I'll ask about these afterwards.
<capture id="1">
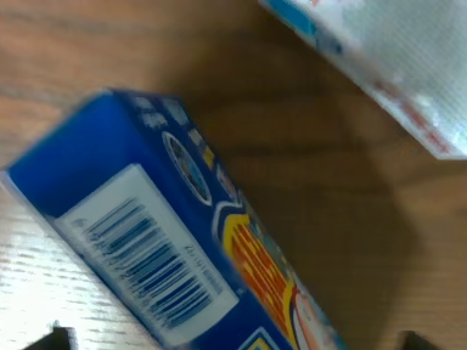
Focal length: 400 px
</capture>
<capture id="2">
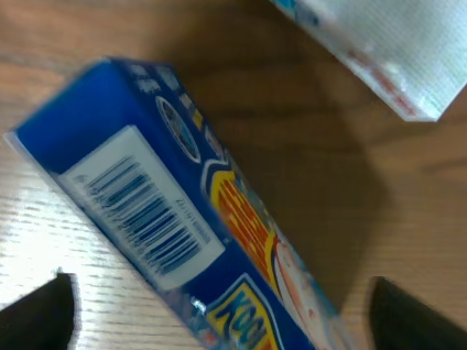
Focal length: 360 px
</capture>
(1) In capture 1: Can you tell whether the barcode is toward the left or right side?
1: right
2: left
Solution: 2: left
